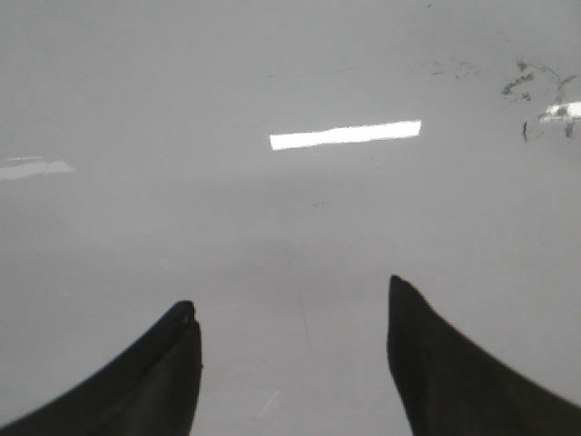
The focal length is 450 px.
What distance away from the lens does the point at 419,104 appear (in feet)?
1.121

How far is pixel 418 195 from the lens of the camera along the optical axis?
1.141 feet

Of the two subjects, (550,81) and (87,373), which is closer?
(550,81)

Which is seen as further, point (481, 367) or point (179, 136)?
point (179, 136)

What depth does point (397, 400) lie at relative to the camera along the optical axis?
0.366m

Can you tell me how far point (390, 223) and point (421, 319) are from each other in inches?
10.19

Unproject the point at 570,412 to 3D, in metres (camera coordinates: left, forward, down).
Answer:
(-0.041, 0.065, 0.030)

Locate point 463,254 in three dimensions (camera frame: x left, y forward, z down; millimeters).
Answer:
(-137, 351, 37)

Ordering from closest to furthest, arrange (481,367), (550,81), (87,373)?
(481,367), (550,81), (87,373)

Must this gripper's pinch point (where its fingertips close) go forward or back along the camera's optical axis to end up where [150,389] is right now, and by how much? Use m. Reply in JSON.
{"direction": "back", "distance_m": 0.034}

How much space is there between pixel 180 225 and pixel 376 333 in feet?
0.587

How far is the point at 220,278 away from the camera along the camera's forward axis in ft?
1.179

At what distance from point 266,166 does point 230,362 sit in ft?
0.533

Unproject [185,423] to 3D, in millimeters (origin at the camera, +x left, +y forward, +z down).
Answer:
(24, 104, 50)

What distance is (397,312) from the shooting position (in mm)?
109

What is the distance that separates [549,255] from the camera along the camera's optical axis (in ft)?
1.147

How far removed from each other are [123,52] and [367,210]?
225mm

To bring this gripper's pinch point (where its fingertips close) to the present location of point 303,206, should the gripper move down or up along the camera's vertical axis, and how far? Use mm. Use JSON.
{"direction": "up", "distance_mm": 33}

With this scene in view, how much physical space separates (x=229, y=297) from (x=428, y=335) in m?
0.284

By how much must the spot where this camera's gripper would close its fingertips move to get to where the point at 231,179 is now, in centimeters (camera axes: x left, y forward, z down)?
(4.7, 23.5, -5.4)

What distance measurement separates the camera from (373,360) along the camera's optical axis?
362 millimetres

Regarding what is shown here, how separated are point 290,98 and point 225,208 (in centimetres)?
9.9

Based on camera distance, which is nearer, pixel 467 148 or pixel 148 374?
pixel 148 374

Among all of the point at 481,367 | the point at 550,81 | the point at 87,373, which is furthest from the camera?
the point at 87,373

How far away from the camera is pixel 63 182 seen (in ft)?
1.176

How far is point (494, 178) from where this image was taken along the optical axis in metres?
0.345

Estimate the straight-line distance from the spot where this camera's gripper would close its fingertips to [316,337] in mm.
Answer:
256
